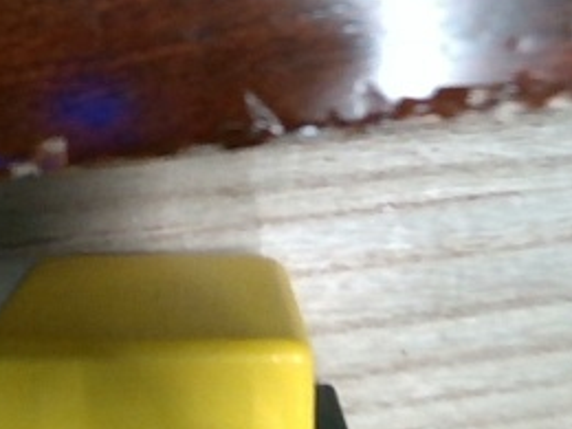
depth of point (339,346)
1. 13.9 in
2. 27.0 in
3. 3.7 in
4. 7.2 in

4

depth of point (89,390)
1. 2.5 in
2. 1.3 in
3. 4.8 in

3

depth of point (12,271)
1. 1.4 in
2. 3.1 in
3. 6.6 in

3

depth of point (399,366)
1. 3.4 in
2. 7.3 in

2

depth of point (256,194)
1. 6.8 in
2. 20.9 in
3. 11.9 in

1

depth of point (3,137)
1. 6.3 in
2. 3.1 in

2

